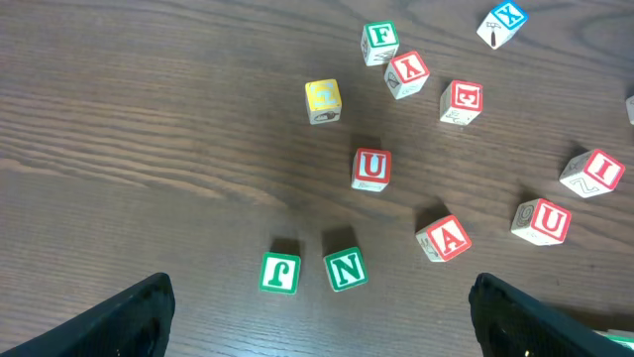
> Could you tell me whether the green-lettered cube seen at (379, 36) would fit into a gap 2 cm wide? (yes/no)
no
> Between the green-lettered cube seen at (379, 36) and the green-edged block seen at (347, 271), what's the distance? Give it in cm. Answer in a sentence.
The actual distance between the green-lettered cube seen at (379, 36) and the green-edged block seen at (347, 271) is close to 23.0 cm.
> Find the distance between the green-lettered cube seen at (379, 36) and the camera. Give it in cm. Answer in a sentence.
The picture puts the green-lettered cube seen at (379, 36) at a depth of 32.2 cm.
